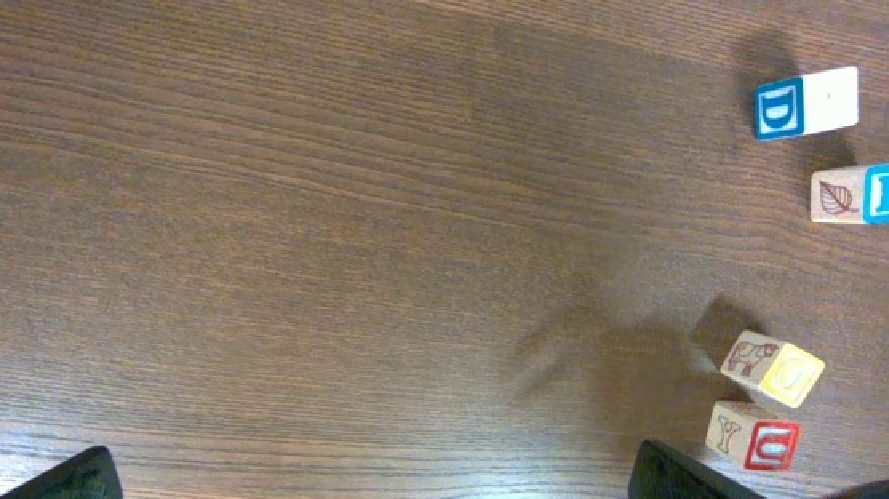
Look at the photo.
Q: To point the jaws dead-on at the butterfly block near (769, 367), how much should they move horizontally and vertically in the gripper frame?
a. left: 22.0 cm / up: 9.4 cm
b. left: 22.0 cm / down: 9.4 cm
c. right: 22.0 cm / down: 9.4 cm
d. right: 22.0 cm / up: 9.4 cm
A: c.
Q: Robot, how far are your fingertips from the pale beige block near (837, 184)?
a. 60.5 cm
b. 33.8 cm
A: b.
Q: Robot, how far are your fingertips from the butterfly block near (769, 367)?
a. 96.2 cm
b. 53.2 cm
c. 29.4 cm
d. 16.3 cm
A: c.
